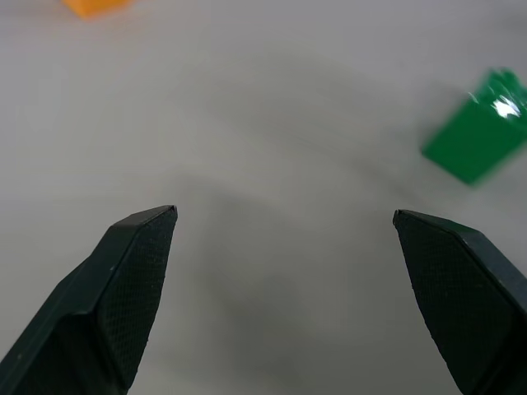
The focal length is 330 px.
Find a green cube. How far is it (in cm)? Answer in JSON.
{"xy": [487, 129], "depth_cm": 15.0}
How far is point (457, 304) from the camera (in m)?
0.070
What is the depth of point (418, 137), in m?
0.173
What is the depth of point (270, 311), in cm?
10.6
